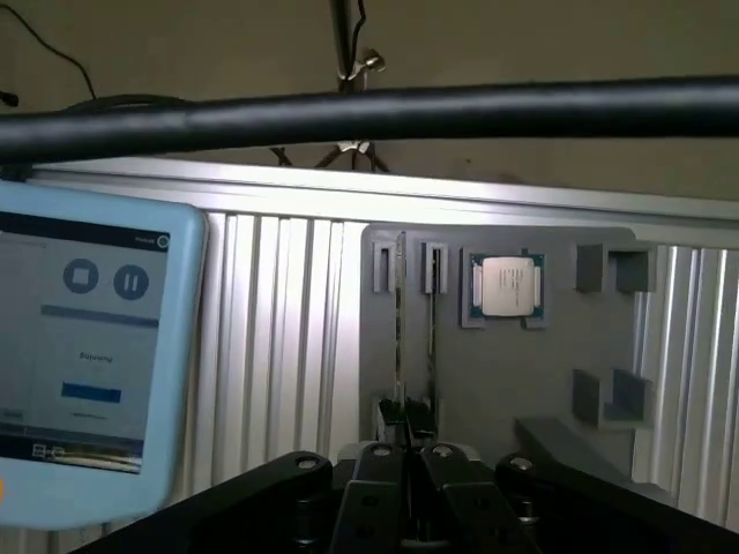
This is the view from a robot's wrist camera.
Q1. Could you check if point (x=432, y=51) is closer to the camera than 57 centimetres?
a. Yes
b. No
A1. b

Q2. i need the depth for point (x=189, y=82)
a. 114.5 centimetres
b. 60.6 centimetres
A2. a

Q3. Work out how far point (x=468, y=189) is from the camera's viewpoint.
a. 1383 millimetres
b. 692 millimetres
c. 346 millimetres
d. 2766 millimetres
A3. c

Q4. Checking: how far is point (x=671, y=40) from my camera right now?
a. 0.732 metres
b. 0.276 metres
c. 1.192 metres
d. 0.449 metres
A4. c

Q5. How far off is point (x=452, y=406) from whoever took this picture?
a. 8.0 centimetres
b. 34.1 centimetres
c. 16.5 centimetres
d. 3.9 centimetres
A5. b

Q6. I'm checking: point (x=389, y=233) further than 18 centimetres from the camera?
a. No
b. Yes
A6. b

